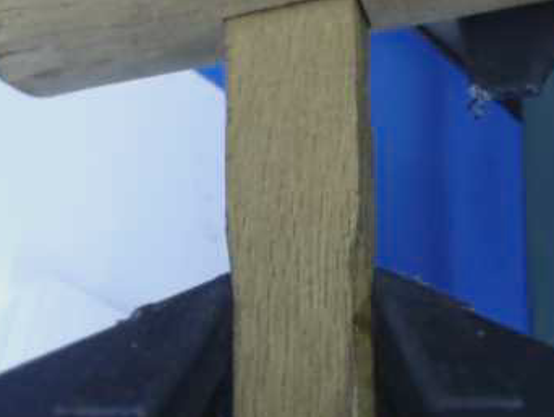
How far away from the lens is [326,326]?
133 millimetres

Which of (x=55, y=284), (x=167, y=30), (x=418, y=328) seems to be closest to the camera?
(x=418, y=328)

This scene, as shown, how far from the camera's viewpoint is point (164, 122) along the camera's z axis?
17.08 inches

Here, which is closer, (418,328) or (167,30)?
(418,328)

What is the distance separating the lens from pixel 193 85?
458mm

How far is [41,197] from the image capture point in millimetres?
375

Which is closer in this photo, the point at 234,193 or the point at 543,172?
the point at 234,193

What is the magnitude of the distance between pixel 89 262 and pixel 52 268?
0.016 metres

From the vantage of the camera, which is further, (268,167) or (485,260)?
(485,260)

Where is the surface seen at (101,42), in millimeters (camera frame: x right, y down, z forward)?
(-26, -25, 159)

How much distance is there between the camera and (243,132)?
0.487ft

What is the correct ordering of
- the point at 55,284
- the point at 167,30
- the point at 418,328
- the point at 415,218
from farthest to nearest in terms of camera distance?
the point at 415,218 → the point at 55,284 → the point at 167,30 → the point at 418,328

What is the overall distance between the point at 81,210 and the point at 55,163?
20 millimetres

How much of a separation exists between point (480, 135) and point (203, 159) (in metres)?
0.220

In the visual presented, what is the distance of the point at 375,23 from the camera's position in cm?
15.8

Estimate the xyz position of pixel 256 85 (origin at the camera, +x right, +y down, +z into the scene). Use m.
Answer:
(-0.003, -0.017, 0.151)

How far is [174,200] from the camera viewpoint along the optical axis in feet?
1.365

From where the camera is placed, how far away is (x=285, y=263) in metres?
0.138

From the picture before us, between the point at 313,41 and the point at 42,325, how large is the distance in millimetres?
223

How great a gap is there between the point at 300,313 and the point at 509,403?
0.052 meters

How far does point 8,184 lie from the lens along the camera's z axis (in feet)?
1.209

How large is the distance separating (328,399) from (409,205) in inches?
15.94

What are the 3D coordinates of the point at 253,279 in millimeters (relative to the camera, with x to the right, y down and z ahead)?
(-3, 9, 139)
